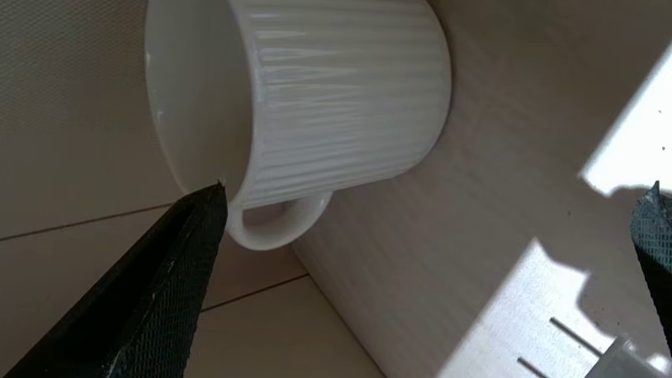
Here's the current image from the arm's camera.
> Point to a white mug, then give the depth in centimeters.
column 319, row 81, 18cm
